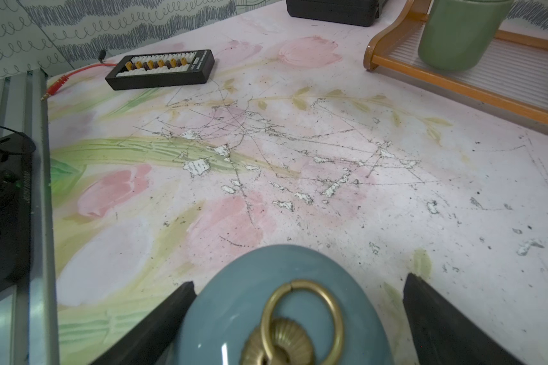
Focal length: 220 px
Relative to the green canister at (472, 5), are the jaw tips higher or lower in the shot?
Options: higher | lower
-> lower
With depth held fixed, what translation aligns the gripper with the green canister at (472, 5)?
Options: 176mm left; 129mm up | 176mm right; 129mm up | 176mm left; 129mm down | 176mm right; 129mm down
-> 176mm right; 129mm up
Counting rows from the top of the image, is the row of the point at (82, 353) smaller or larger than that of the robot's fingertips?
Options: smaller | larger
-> larger
